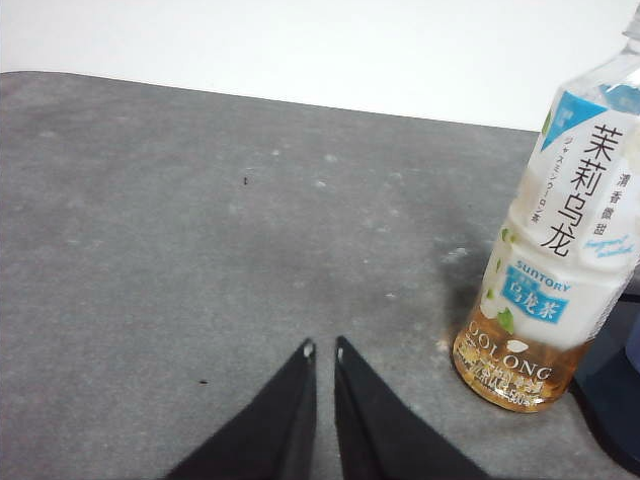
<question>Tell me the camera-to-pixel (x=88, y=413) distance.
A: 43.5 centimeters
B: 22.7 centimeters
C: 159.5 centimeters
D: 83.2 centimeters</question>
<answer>B</answer>
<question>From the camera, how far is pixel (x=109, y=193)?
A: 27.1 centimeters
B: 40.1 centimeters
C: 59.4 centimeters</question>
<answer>B</answer>
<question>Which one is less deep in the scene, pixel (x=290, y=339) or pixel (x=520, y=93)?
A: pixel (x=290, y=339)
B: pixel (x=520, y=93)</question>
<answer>A</answer>
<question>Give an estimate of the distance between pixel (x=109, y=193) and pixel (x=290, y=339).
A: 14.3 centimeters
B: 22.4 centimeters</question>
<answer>B</answer>
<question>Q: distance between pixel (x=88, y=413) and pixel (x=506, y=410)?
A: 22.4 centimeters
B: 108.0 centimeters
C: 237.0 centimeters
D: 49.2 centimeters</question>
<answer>A</answer>
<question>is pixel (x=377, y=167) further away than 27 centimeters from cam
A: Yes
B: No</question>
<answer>A</answer>
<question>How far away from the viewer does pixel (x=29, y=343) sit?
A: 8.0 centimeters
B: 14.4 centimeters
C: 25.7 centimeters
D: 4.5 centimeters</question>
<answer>C</answer>
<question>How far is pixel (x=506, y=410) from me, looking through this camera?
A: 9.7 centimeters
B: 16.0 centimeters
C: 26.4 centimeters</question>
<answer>C</answer>
